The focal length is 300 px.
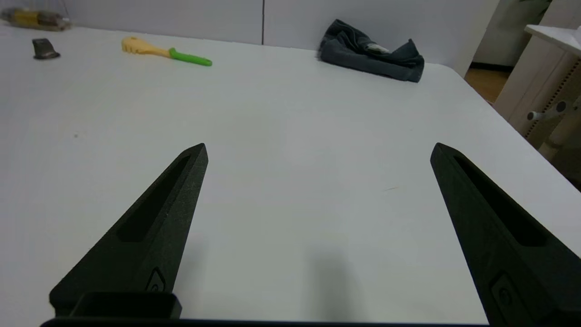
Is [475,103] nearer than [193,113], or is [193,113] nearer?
[193,113]

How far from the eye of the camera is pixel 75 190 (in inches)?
9.90

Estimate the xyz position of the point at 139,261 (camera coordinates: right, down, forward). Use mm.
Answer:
(-38, 23, 72)

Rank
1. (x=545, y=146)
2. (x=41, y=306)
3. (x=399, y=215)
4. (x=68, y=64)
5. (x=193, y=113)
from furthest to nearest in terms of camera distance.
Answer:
(x=545, y=146) → (x=68, y=64) → (x=193, y=113) → (x=399, y=215) → (x=41, y=306)

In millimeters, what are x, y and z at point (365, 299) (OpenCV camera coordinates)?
(49, 90, 201)

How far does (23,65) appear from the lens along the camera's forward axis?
434 millimetres

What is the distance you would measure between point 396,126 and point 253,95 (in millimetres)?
205

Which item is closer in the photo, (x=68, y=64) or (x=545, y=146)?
(x=68, y=64)

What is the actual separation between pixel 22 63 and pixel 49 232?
14.77 inches

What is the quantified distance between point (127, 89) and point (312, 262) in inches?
13.90

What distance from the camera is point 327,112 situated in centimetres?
40.8

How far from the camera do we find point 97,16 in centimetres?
59.1

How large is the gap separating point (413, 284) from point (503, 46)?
11.672 feet

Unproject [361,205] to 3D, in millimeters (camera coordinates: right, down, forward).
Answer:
(63, 35, 271)

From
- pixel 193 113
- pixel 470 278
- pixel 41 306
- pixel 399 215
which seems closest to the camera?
pixel 41 306

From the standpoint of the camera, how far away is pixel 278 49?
600 mm

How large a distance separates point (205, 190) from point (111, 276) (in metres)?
0.202

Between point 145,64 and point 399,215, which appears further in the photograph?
point 145,64

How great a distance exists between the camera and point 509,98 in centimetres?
153.6

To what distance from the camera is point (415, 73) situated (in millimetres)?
513

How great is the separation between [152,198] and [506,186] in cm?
35.5

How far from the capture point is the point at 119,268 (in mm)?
70

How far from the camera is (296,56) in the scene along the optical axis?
0.576 metres
